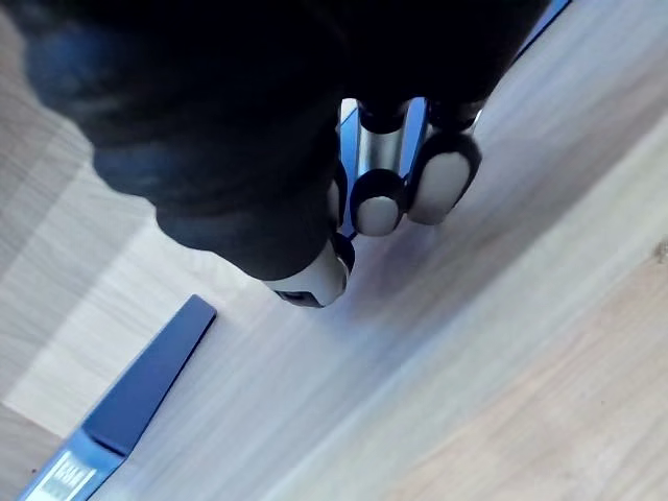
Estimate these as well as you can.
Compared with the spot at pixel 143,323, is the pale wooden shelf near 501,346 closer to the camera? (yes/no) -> Yes.
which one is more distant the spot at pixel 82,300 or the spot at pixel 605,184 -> The spot at pixel 82,300.
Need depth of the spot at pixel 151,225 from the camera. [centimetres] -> 40.1 centimeters.
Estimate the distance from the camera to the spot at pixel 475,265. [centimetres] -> 10.4 centimeters.
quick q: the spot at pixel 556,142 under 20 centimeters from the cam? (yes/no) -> Yes.
